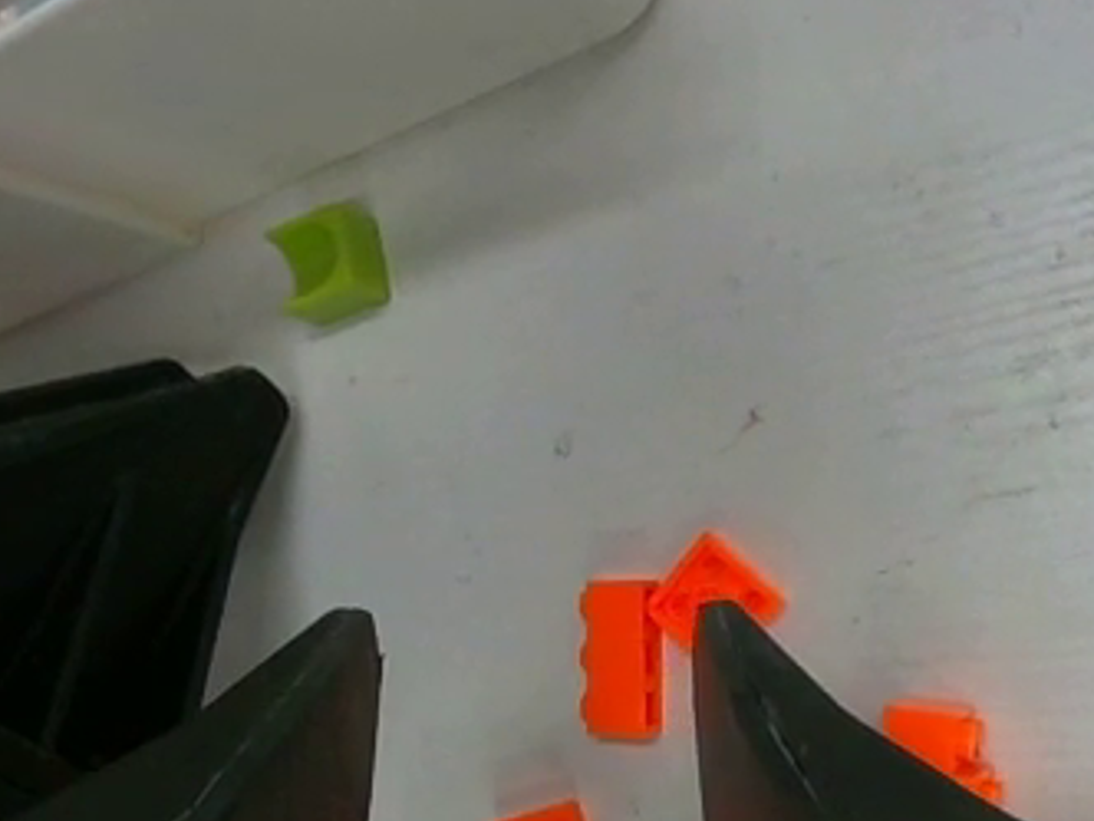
Question: In a mirror-image copy of the picture, is the small orange-red plastic brick located at (x=710, y=572) farther right than the green lego located at (x=334, y=242)?
Answer: No

Question: If the small orange-red plastic brick located at (x=710, y=572) tows the green lego located at (x=334, y=242) behind it, which way is the pair heading in the image, right or left?
Answer: Right

